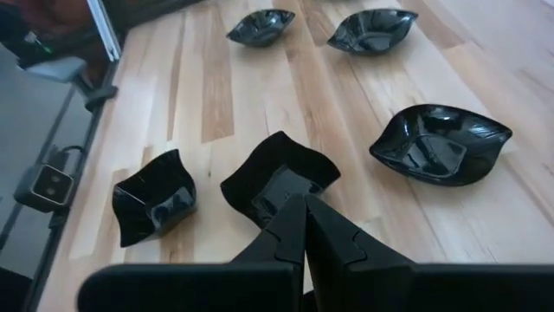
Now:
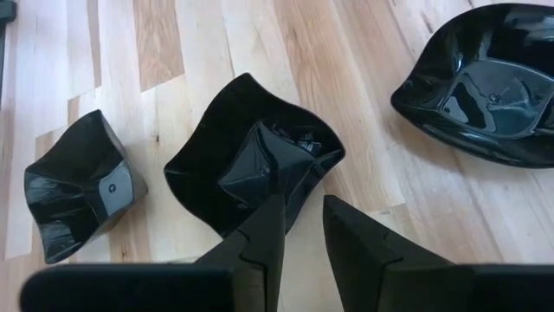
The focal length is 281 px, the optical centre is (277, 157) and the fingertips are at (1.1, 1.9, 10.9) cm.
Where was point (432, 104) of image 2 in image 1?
[394, 155]
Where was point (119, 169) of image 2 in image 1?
[183, 190]
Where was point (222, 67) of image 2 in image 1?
[261, 131]
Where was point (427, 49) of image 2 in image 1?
[388, 126]
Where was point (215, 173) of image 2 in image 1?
[251, 194]
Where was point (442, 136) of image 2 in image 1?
[401, 170]
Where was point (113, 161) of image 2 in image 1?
[180, 184]
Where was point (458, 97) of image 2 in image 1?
[410, 154]
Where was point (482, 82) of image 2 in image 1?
[423, 146]
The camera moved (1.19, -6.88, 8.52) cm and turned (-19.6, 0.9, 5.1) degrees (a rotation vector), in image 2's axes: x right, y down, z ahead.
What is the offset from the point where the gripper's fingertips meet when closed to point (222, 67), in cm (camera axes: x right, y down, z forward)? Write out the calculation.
Match in image 1: (261, 131)
Lens distortion: small
Corrected for the turn = (261, 131) rotated by (19.6, -0.9, -5.1) degrees = (248, 29)
Shift in y = 29 - 67 = -38 px
Pixels from centre = 29 - 157 = -128 px
Depth = (focal length * move down - pixels from centre * move ahead) / shift = (281 * (-6.88) - (-128) * 8.52) / (-38) = (-1933.28 - (-1090.56)) / (-38) = -842.72 / (-38) = 22.2 cm
Right of the camera = (x - centre x) * depth / focal length = (222 - 277) * 22.2 / 281 = -4.3 cm
Down from the camera = (y - centre y) * depth / focal length = (67 - 157) * 22.2 / 281 = -7.1 cm
From the fingertips = (right, down, depth) - fingertips = (-4.3, -7.1, 22.2) - (1.1, 1.9, 10.9) = (-5.4, -9.0, 11.3) cm
If I closed now, would that point be between the fingertips? no
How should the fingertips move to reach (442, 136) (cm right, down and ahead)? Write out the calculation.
Match in image 1: (401, 170)
Lens distortion: small
Corrected for the turn = (401, 170) rotated by (19.6, -0.9, -5.1) degrees = (398, 60)
Shift in y = 60 - 136 = -76 px
Pixels from centre = 60 - 157 = -97 px
Depth = (focal length * move down - pixels from centre * move ahead) / shift = (281 * (-6.88) - (-97) * 8.52) / (-76) = (-1933.28 - (-826.44)) / (-76) = -1106.84 / (-76) = 14.6 cm
Right of the camera = (x - centre x) * depth / focal length = (442 - 277) * 14.6 / 281 = 8.6 cm
Down from the camera = (y - centre y) * depth / focal length = (136 - 157) * 14.6 / 281 = -1.1 cm
From the fingertips = (right, down, depth) - fingertips = (8.6, -1.1, 14.6) - (1.1, 1.9, 10.9) = (7.5, -3.0, 3.7) cm
If I closed now, would that point be between the fingertips? no
